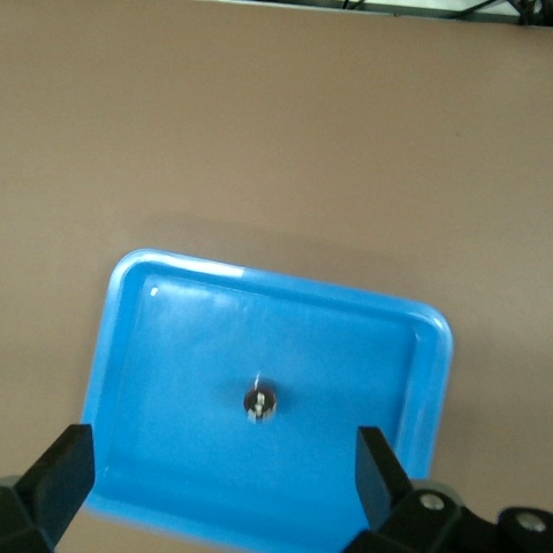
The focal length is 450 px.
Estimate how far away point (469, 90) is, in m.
0.452
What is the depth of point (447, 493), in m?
0.108
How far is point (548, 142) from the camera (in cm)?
44.5
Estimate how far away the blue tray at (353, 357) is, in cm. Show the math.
Physical span ≈ 33.7 cm
Opposite edges: (91, 377), (433, 445)
Apparent span = √((433 - 91)² + (445 - 377)²) = 349 px
Distance from the camera = focal length · physical span / apparent span = 450 · 33.7 / 349 = 43.5 cm
